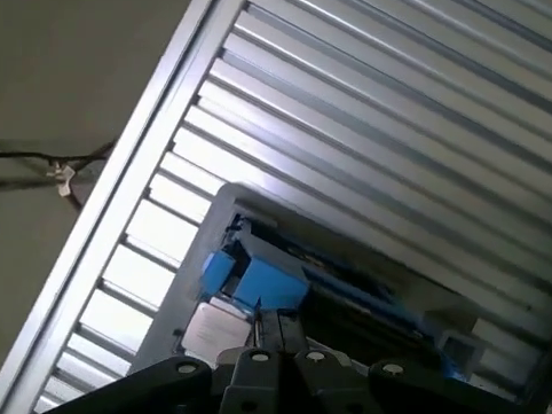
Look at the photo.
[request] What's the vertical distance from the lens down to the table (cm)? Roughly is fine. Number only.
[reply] 34
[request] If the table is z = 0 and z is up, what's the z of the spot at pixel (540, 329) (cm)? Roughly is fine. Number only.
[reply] 0
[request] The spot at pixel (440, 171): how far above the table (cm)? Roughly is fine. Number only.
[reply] 0
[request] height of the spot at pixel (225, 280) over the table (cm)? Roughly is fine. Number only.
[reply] 16
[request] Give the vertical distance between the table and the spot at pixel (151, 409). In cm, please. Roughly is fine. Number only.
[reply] 24
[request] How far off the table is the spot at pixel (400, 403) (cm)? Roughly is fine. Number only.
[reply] 23
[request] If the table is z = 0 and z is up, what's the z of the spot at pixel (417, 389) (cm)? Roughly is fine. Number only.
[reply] 23
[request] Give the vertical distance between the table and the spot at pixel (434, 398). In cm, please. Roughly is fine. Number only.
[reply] 24
